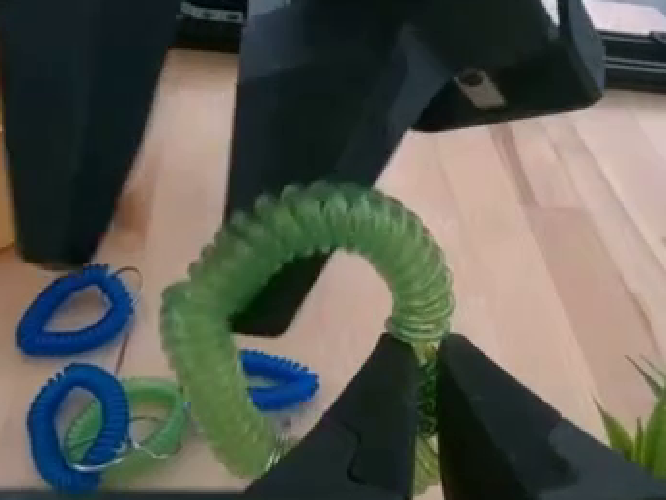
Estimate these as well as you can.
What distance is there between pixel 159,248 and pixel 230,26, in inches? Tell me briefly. From pixel 159,248 to pixel 230,26 it is 9.2 inches.
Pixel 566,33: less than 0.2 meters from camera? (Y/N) Y
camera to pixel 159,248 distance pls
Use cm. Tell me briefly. The depth of pixel 159,248 is 35.1 centimeters.
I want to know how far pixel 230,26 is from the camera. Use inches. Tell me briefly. The camera sees pixel 230,26 at a depth of 19.8 inches.
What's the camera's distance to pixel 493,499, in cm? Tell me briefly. Seen from the camera, pixel 493,499 lies at a depth of 6.8 centimeters.
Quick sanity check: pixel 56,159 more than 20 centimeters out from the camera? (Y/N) N
